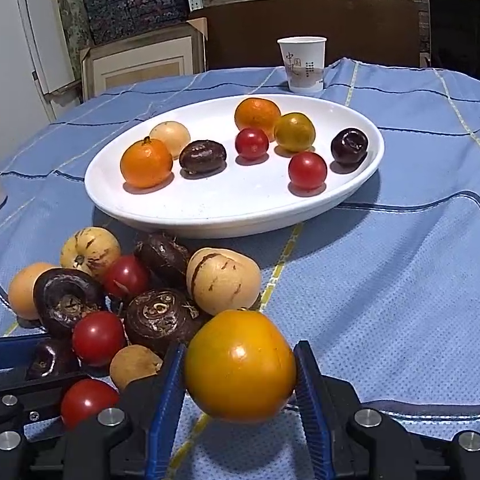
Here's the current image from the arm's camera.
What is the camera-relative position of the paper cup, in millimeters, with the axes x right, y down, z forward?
(89, -297, 436)
